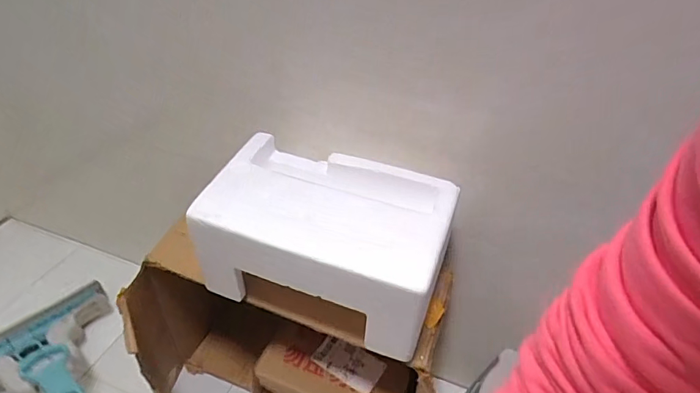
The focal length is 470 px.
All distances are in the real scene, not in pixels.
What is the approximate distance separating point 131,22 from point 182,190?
1.258ft

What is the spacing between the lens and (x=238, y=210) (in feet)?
2.07

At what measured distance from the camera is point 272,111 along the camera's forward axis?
85.5 cm

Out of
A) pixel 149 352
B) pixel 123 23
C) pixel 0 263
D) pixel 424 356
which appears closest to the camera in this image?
pixel 424 356

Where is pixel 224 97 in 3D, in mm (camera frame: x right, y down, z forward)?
(-228, -179, 858)

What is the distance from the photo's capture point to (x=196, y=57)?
806 mm

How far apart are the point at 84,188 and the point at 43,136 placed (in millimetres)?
147

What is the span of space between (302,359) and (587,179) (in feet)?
1.95

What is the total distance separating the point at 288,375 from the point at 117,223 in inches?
24.60

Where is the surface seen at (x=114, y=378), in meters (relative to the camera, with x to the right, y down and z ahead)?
(-0.492, 0.381, 0.987)

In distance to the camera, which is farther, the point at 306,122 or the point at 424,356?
the point at 306,122

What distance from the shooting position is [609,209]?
0.80 m

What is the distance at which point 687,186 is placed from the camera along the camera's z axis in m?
0.22

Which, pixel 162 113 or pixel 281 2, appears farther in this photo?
pixel 162 113

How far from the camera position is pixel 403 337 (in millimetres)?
633

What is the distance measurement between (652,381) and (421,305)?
0.35m

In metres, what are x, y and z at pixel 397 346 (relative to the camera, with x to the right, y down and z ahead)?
(0.066, 0.207, 0.652)

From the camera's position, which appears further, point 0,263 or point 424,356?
point 0,263

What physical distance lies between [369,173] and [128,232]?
31.02 inches

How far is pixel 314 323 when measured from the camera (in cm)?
73.6

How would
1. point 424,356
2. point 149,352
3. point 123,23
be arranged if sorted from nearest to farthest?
point 424,356 → point 123,23 → point 149,352

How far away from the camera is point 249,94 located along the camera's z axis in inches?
32.52

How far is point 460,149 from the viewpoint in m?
0.72
